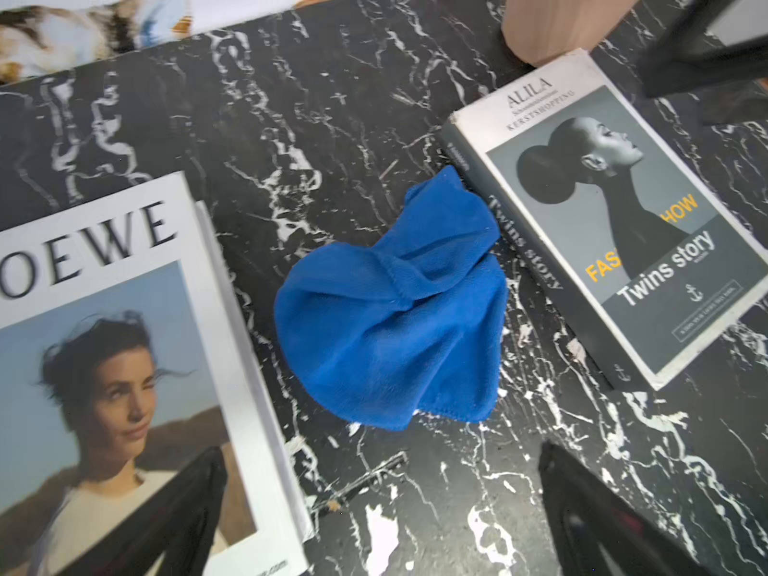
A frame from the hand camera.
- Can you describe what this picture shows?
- A gripper's view of a dark marbled surface with a crumpled cloth lying between two books.
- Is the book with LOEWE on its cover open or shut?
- The LOEWE book is shut.
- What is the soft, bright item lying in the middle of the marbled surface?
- It is a blue cloth.
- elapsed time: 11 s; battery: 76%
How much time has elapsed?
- 11 seconds
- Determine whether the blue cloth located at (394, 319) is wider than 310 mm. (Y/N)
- N
